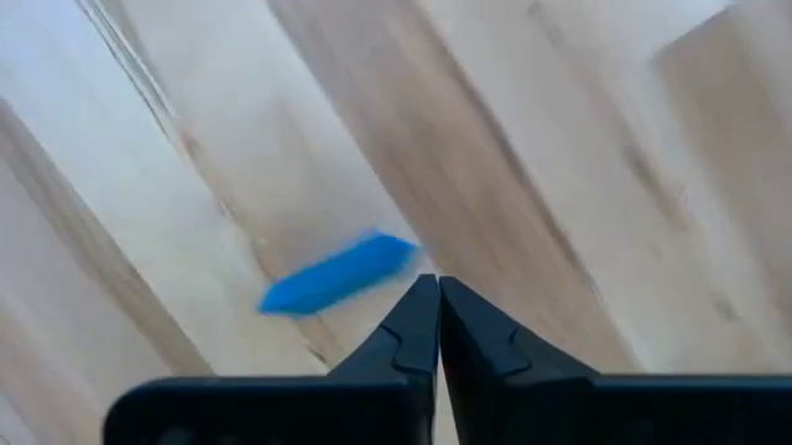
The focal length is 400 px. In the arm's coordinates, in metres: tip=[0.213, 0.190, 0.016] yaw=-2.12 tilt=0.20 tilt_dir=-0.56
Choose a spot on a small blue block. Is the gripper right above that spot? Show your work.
Small blue block: pixel (334, 275)
Spot straight below the gripper: (434, 262)
Offset right in the picture ~ -0.035 m
Offset up in the picture ~ -0.004 m
Picture right, in the arm's axes = (cos(yaw), sin(yaw)) = (cos(-2.12), sin(-2.12)) = (-0.522, -0.853)
Picture up, in the arm's axes = (-sin(yaw), cos(yaw)) = (0.853, -0.522)
Move = offset right * picture right + offset up * picture up = -0.035 * (-0.522, -0.853) + (-0.004) * (0.853, -0.522) = (0.015, 0.032) m
New position = tip + move = (0.213, 0.190) + (0.015, 0.032) = (0.228, 0.222) m
Length of the move = sqrt(0.015**2 + 0.032**2) = 0.035 m
Lined up (within 0.02 m)? 0.035 >= 0.02, so no
